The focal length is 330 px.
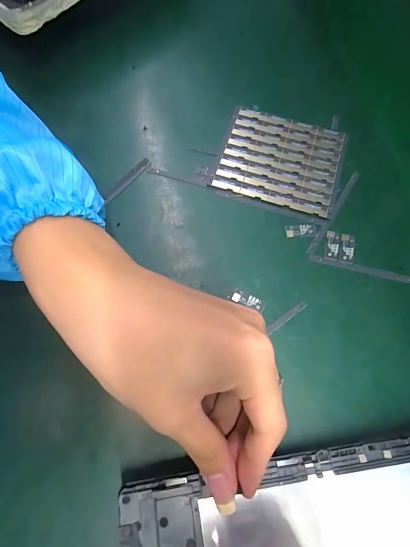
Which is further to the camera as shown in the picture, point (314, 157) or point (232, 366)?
point (314, 157)

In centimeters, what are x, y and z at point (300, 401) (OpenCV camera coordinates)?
(6.8, 9.1, 23.5)

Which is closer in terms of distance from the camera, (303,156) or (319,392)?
(319,392)

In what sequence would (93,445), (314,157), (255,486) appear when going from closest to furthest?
1. (255,486)
2. (93,445)
3. (314,157)

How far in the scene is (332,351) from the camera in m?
0.248

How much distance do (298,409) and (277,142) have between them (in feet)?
0.757

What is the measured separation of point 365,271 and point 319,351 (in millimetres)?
77

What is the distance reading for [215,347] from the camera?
15.3cm

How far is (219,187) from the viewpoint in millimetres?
288

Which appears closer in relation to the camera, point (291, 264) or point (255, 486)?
point (255, 486)

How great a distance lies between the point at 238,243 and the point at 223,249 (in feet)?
0.046

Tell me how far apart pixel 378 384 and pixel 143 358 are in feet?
0.596

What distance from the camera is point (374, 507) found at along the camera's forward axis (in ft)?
0.781

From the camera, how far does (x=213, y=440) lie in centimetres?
17.6

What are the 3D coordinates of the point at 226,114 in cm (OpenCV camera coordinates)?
(2.0, -15.3, 31.8)

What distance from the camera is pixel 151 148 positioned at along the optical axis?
0.302 m

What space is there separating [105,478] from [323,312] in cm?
19.4

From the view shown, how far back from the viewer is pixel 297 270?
26.6cm

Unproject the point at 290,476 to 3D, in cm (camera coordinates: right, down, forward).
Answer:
(5.0, 12.0, 19.5)

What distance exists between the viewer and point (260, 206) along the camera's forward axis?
283mm

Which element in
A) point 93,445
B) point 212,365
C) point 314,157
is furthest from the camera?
point 314,157

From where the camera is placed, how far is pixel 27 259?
6.38 inches
